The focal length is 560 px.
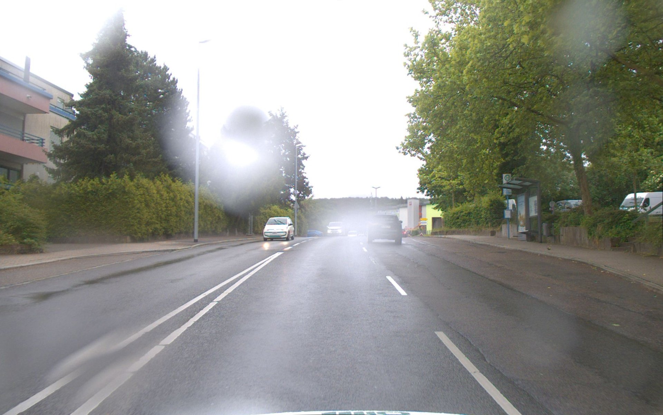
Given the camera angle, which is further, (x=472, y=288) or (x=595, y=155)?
(x=595, y=155)

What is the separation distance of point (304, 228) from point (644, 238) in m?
61.9

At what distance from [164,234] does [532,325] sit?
85.0 feet

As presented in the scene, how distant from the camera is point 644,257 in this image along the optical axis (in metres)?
16.0

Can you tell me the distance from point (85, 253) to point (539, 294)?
13.7 m

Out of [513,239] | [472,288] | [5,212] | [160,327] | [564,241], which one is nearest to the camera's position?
[160,327]

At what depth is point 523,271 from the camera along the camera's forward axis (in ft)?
46.9

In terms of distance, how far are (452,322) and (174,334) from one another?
11.7ft

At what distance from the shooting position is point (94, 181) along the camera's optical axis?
25563 millimetres

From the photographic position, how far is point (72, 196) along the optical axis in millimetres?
25538

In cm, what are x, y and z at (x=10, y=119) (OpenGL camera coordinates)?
(-1826, 453, -3119)

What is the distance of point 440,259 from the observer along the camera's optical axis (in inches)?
706

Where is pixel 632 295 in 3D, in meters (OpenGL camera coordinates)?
(5.47, -1.61, -10.32)

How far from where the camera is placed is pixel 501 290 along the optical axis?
10626 mm

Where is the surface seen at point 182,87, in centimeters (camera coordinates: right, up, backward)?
(-1253, 900, -4525)

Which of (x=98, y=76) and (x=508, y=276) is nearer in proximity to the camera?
(x=508, y=276)

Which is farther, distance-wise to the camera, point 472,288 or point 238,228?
point 238,228

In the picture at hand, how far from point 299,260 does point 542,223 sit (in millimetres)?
14702

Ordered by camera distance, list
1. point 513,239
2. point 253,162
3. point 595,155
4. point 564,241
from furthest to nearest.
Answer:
point 253,162, point 513,239, point 595,155, point 564,241

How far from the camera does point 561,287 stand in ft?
36.7

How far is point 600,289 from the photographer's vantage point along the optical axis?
11.2 m

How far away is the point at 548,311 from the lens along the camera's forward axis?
8.55 meters

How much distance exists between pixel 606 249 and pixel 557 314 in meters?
11.8
